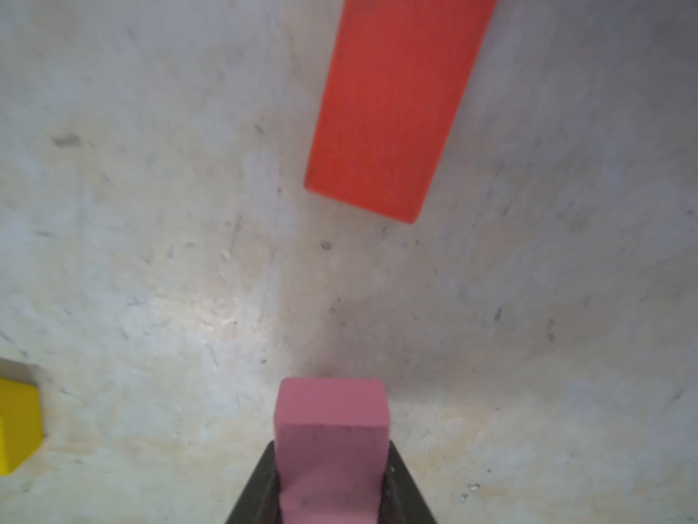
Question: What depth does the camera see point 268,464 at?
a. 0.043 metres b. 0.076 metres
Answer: b. 0.076 metres

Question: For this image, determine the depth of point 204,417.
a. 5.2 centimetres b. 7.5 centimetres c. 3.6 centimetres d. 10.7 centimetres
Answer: d. 10.7 centimetres

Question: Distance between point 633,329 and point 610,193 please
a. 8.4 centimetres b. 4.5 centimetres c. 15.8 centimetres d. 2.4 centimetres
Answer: b. 4.5 centimetres

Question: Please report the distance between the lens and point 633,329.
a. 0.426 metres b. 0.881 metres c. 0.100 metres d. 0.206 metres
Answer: c. 0.100 metres

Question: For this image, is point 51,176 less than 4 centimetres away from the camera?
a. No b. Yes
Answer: a. No

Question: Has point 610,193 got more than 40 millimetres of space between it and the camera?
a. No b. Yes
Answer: b. Yes

